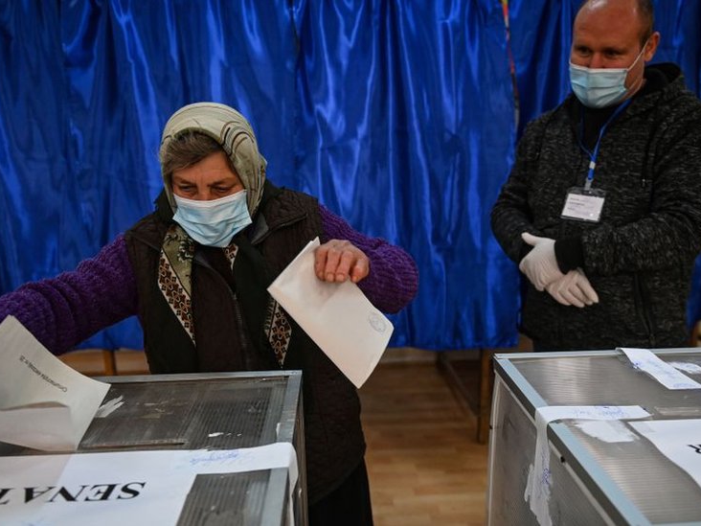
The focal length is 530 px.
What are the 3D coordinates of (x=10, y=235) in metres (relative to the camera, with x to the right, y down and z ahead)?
(-1.39, -0.11, 2.23)

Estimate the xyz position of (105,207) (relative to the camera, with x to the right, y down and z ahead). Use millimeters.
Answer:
(-1009, -230, 2238)

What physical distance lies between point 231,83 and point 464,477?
5.88ft

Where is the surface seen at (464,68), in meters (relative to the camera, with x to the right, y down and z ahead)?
(0.46, -0.78, 2.12)

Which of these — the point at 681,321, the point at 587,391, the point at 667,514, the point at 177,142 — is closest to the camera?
the point at 667,514

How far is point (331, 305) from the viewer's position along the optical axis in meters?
0.84

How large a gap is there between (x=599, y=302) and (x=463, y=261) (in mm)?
997

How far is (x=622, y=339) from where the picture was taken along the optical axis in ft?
4.16

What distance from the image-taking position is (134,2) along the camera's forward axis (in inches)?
81.3

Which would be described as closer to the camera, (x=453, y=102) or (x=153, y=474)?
(x=153, y=474)

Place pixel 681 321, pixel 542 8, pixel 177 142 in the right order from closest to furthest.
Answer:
1. pixel 177 142
2. pixel 681 321
3. pixel 542 8

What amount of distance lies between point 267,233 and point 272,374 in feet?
0.90

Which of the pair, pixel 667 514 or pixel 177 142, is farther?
pixel 177 142

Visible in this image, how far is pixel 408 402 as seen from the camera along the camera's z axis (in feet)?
8.68

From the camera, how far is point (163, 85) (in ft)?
6.99

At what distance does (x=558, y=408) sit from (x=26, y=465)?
27.2 inches

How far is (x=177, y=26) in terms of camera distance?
2093mm

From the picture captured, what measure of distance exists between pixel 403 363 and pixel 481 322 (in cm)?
85

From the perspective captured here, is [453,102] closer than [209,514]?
No

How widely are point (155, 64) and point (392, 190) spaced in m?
1.06

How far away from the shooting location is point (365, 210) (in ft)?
7.43

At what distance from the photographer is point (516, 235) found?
1393 mm

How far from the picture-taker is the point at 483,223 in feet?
7.32
